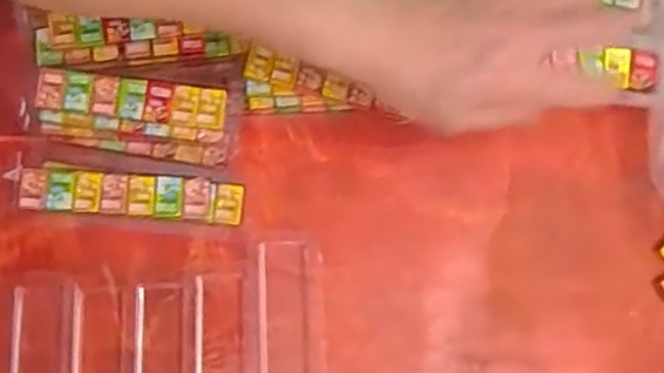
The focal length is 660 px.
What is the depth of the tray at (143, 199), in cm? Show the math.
Edges: (17, 184), (243, 203)
Physical size: about 14.7 cm
Size in pixels = sqrt((243 - 17)^2 + (203 - 184)^2) = 227 px
Distance from the camera = focal length * physical size / size in pixels = 660 * 14.7 / 227 = 42.7 cm
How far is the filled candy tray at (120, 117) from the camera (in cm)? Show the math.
Edges: (34, 107), (227, 129)
Physical size: about 12.7 cm
Size in pixels = sqrt((227 - 34)^2 + (129 - 107)^2) = 194 px
Distance from the camera = focal length * physical size / size in pixels = 660 * 12.7 / 194 = 43.2 cm
